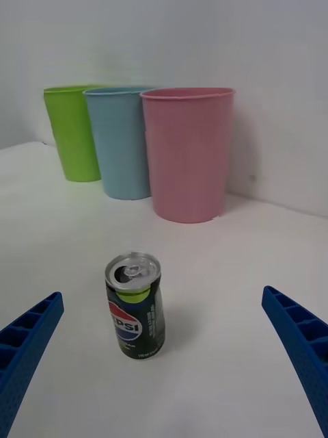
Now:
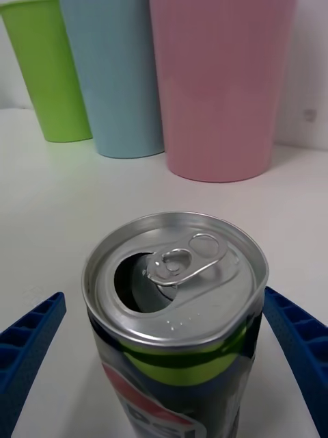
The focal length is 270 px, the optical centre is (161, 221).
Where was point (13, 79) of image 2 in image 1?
[38, 121]
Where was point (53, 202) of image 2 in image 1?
[75, 231]
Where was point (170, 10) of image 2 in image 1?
[154, 123]
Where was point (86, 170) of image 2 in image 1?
[96, 207]
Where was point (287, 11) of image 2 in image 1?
[222, 128]
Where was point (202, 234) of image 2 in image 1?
[144, 259]
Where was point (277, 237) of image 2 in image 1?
[210, 261]
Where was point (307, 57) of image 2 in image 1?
[248, 141]
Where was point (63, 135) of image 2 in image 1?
[79, 176]
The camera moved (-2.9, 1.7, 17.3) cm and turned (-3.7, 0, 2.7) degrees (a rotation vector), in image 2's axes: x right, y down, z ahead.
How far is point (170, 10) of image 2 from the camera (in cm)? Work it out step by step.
In image 1: (154, 123)
Lens distortion: too large to triangulate
Estimated depth ≈ 25.8 cm
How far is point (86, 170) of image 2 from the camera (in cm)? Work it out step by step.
In image 1: (96, 207)
Lens distortion: small
With the camera's turn undone = (96, 207) rotated by (3.7, 0, -2.7) degrees = (95, 193)
Disparity in y = 193 - 170 = 23 px
Pixels from centre = 193 - 221 = -28 px
Depth = (focal length · move down - pixels from centre · move ahead) / disparity = (270 · 1.7 - (-28) · 17.3) / 23 = (459 - (-484.4)) / 23 = 943.4 / 23 = 41.0 cm
